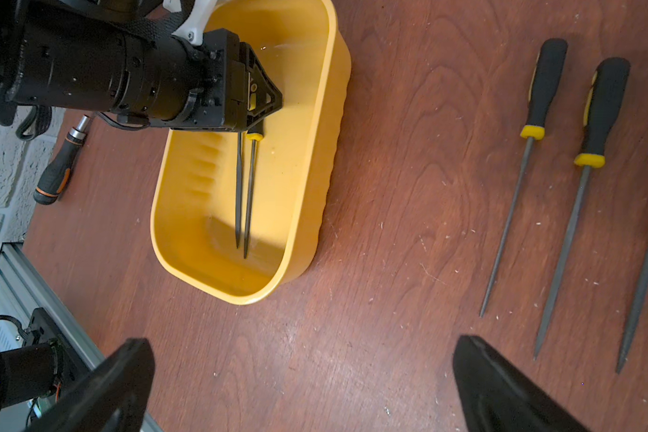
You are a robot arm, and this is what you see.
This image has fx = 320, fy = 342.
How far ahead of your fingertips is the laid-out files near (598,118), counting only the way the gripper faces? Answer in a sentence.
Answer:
The forward distance from the fingertips along the approach axis to the laid-out files near (598,118) is 11.8 cm.
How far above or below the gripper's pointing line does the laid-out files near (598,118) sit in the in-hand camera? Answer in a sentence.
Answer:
For the arm to point straight at the laid-out files near (598,118), its up/down shift in the gripper's own frame is 3.4 cm up.
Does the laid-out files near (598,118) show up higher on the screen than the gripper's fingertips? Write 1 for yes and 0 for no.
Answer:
1.
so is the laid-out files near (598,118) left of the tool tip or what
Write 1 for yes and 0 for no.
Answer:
0
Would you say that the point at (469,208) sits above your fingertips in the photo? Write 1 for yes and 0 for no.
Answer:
1.
